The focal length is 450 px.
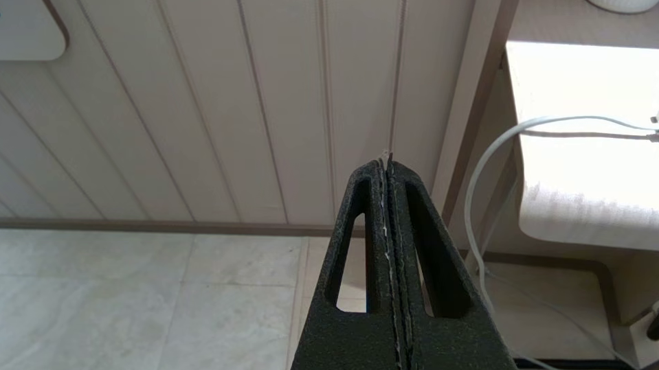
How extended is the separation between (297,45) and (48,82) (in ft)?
1.52

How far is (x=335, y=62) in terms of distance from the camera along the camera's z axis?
751mm

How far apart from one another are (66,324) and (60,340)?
0.04m

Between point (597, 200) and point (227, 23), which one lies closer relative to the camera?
point (597, 200)

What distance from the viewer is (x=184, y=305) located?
1.07m

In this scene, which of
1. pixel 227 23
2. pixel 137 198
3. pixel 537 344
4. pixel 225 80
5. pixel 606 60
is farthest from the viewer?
pixel 137 198

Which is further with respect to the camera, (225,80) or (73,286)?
(73,286)

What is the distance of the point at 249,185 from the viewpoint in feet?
3.40

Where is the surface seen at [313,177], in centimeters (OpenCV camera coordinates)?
(-3.4, -1.6, 100.2)

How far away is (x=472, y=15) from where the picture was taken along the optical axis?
0.63 metres

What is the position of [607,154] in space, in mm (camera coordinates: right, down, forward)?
(248, -27, 387)

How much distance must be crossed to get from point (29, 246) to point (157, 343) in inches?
18.67

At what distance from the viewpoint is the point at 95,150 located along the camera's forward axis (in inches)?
37.89

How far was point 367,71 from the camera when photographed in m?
0.76

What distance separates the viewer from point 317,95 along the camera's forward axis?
2.663ft

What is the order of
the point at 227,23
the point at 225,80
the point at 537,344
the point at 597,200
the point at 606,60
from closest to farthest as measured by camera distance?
the point at 597,200
the point at 606,60
the point at 227,23
the point at 225,80
the point at 537,344

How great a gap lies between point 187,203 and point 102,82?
37.6 centimetres

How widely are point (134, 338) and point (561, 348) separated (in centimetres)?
97.2

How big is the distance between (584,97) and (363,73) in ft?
1.31

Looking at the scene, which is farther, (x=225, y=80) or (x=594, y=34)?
(x=225, y=80)

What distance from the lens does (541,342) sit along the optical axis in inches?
38.85

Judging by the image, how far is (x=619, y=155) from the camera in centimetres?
38.6

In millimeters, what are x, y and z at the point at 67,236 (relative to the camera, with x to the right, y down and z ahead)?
(-691, 137, 1194)
